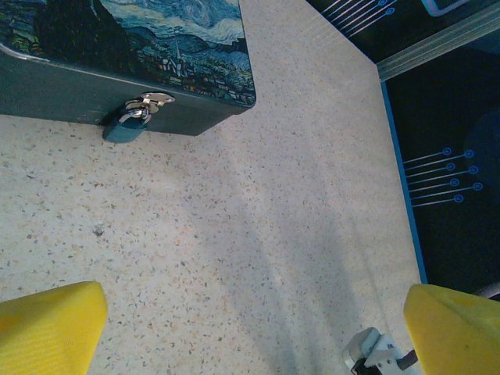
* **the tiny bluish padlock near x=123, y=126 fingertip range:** 6.8 in
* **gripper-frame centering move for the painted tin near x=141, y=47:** left by 2.7 in, up by 2.6 in
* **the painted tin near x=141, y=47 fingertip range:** 6.4 in
